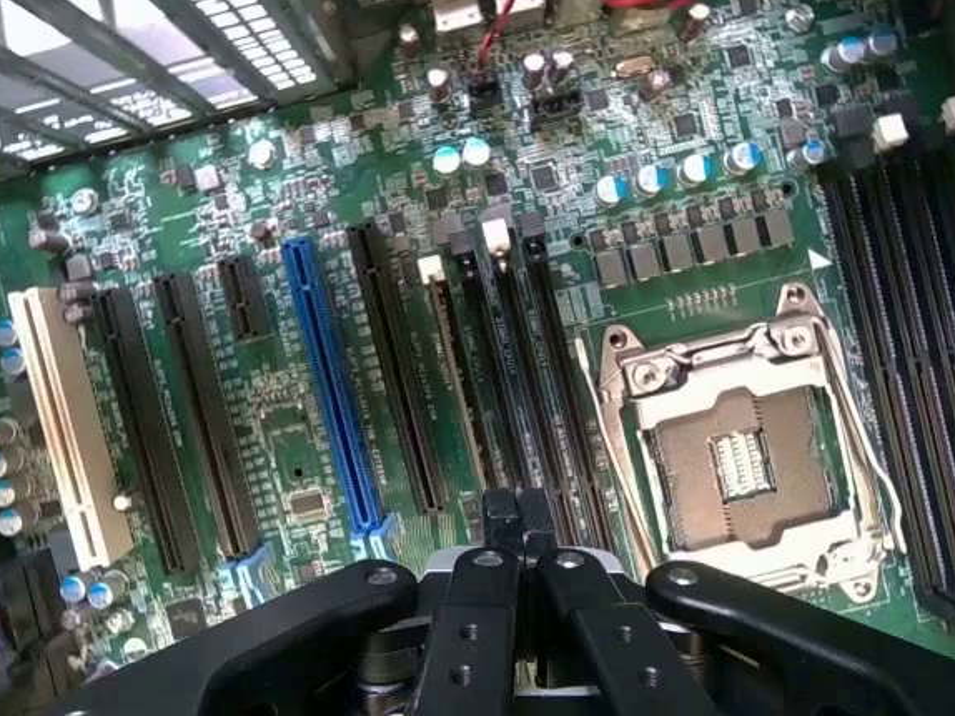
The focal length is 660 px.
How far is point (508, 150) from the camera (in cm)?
20.2
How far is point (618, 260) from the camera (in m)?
0.196
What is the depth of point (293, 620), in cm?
9.0
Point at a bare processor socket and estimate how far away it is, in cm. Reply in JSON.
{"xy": [741, 463], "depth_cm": 20.2}
